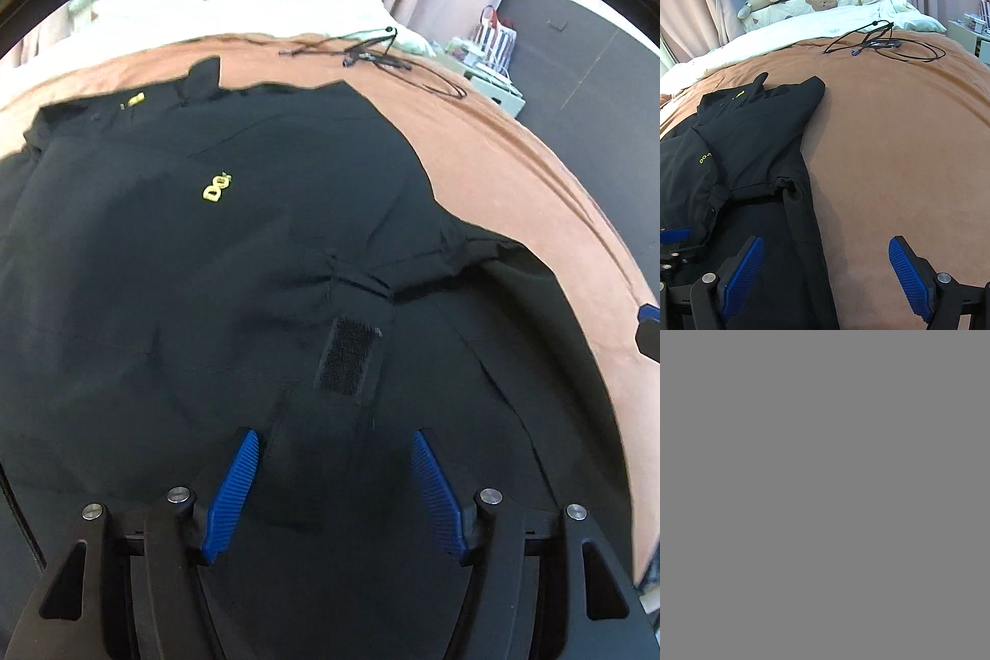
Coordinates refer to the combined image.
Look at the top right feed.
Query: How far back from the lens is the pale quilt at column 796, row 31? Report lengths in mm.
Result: Roughly 660 mm
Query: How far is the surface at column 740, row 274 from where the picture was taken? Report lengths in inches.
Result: Roughly 2.8 in
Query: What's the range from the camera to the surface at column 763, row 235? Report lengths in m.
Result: Roughly 0.174 m
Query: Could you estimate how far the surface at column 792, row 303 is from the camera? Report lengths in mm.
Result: Roughly 126 mm
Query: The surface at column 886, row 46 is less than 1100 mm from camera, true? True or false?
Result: True
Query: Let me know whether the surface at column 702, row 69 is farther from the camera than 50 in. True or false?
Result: False
